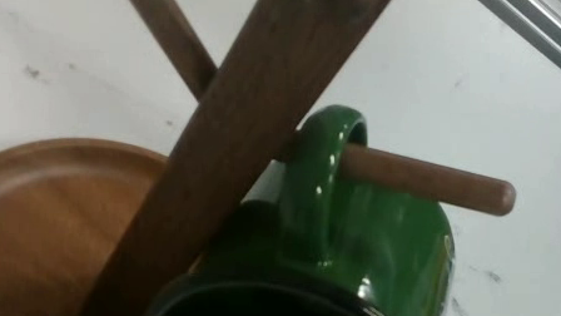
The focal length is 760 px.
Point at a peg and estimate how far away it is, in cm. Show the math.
Position in the image: (433, 187)
Edge pixels: (344, 160), (515, 202)
Size in the image = sqrt((515 - 344)**2 + (202 - 160)**2) = 176 px
True size ~ 4.7 cm
Distance = focal length * true size / size in the image = 760 * 4.7 / 176 = 20.3 cm
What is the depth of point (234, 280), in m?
0.201
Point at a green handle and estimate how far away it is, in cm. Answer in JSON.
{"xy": [322, 166], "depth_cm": 19.7}
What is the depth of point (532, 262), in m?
0.480
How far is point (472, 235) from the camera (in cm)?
46.1
